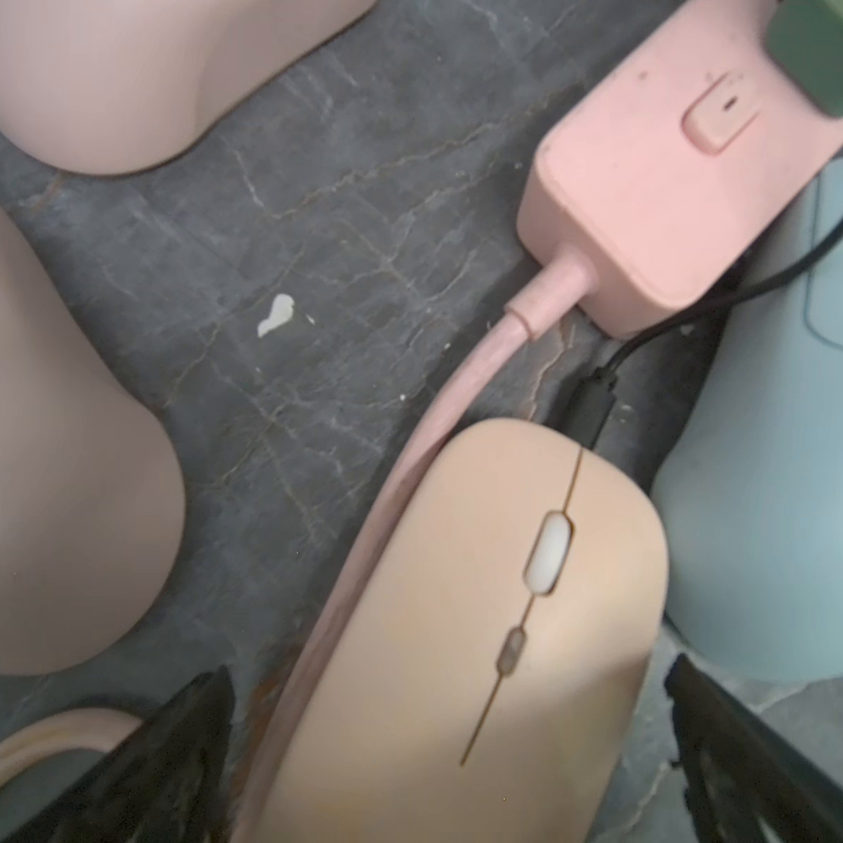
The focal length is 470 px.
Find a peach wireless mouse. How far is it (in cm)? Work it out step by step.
Pixel: (492, 619)
Opposite edges: (351, 617), (627, 732)
Size in pixels = sqrt((627 - 351)^2 + (732 - 617)^2) = 299 px
Physical size ≈ 5.6 cm
Distance = focal length * physical size / size in pixels = 470 * 5.6 / 299 = 8.8 cm
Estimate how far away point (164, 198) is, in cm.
11.7
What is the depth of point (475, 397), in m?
0.117
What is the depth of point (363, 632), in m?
0.089
